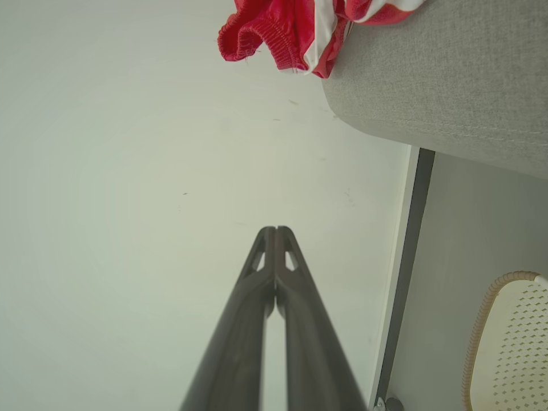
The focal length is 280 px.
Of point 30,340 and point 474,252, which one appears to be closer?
point 474,252

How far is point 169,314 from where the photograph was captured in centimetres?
74.5

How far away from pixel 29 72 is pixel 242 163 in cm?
41.9

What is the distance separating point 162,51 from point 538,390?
0.885 meters

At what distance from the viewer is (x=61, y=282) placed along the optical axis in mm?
672

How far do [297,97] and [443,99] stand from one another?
1.400 ft

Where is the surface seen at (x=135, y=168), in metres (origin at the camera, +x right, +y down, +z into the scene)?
(-0.291, -0.079, 0.603)

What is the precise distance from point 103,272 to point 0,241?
0.734 ft

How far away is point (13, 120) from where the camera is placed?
0.545 metres

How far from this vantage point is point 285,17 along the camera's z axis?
227mm

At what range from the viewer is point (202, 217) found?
26.01 inches

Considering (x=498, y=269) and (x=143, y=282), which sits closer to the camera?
(x=498, y=269)

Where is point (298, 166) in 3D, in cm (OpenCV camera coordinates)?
(5.7, -8.7, 63.1)

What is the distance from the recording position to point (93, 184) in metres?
0.604

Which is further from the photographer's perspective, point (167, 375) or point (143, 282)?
point (167, 375)

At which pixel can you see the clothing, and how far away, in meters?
[291, 28], 0.229 meters

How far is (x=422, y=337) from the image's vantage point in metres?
0.712

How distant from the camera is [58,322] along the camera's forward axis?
71.1 cm
